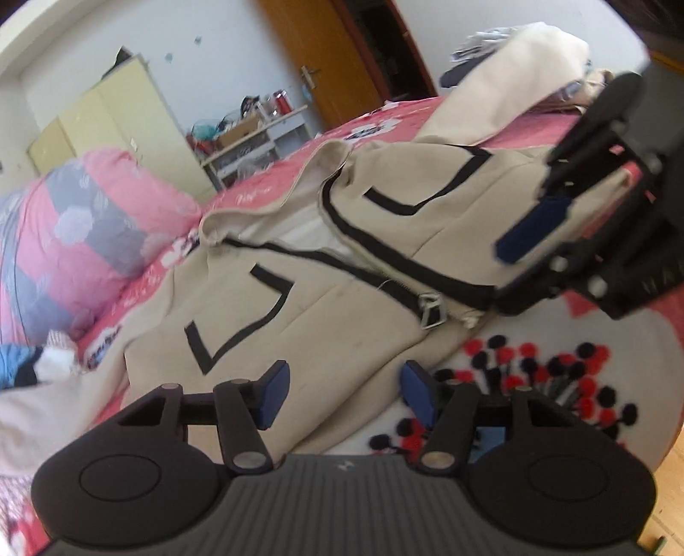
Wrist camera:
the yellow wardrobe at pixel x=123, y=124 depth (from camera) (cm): 156.2
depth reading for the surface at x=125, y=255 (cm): 71.3
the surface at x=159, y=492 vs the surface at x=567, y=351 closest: surface at x=159, y=492
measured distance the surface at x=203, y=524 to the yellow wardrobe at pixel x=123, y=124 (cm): 244.1
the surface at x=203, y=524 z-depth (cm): 4.1
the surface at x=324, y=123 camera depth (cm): 218.9
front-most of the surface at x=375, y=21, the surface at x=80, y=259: surface at x=80, y=259
